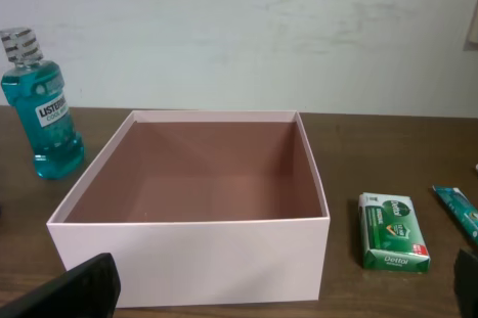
The container seen at x=194, y=200: how wide, in millimetres? 194 mm.
For a 25 mm opening, is the green packet narrow enough? No.
Compare the depth of the container seen at x=194, y=200 and the green packet. Which is farther? The container.
